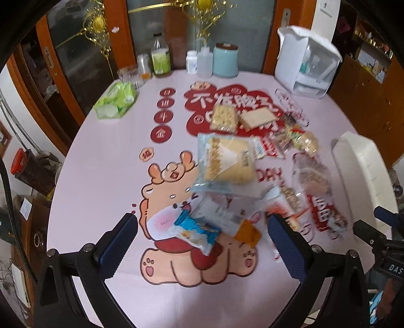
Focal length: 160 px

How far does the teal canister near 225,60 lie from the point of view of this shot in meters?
~0.470 meters
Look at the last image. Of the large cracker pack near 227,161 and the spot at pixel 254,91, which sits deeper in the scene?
The spot at pixel 254,91
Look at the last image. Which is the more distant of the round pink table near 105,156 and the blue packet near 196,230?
The round pink table
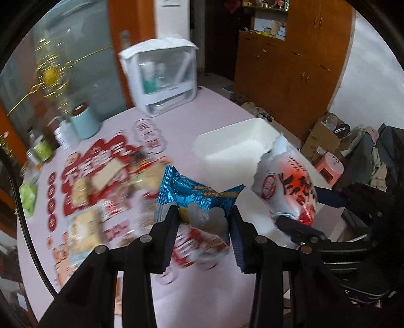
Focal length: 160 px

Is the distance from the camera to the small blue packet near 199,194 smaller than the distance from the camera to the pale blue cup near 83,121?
Yep
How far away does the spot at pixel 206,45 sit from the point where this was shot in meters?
~2.394 meters
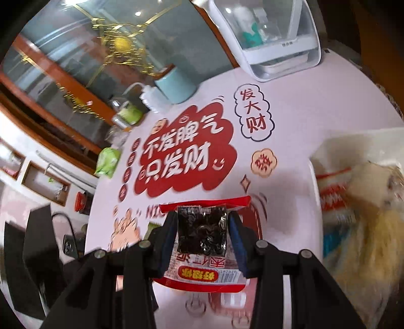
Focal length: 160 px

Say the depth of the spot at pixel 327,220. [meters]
~0.147 meters
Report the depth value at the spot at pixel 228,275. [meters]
~0.104 meters
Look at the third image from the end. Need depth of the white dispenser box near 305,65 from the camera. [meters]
~0.403 meters
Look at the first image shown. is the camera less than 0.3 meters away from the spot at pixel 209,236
Yep
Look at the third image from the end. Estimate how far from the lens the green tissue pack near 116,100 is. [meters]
~0.396 meters
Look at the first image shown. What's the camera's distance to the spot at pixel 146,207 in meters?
~0.277 meters
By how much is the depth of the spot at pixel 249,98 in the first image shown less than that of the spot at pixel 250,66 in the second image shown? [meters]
1.152 meters
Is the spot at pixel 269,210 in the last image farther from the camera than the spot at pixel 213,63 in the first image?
Nope
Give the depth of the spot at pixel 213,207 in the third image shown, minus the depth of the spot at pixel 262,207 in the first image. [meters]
-0.124 meters
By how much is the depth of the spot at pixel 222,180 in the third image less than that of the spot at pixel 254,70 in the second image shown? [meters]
1.304 meters
